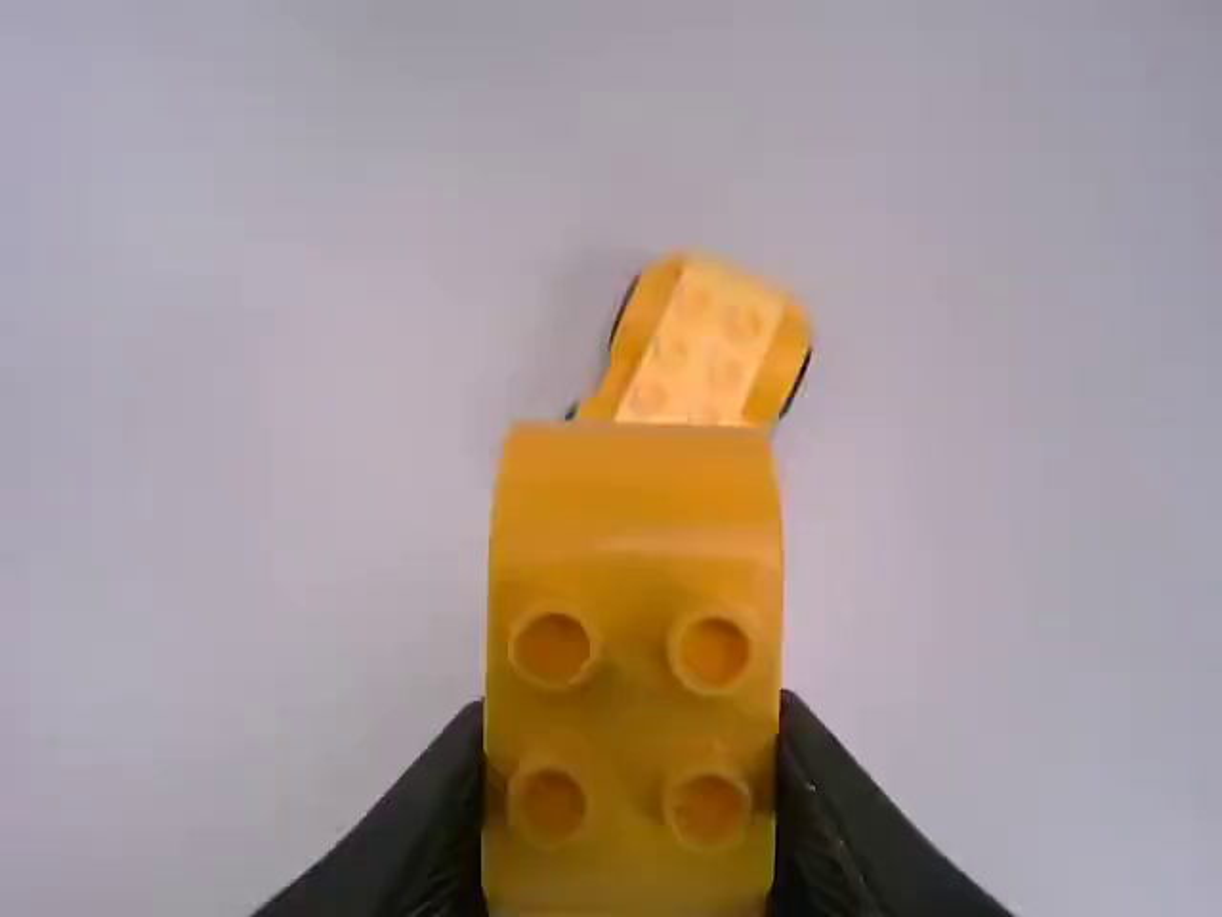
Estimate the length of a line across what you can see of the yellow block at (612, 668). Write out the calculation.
True size: about 3.2 cm
Edges: (486, 665), (780, 673)
Apparent size = sqrt((780 - 486)^2 + (673 - 665)^2) = 294 px
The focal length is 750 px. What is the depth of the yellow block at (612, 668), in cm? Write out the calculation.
Distance = focal length * true size / apparent size = 750 * 3.2 / 294 = 8.2 cm
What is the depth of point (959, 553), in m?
0.243
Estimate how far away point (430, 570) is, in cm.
23.4
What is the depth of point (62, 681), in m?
0.222
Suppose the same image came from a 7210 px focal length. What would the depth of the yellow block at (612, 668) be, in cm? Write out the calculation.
Distance = focal length * true size / apparent size = 7210 * 3.2 / 294 = 78.5 cm
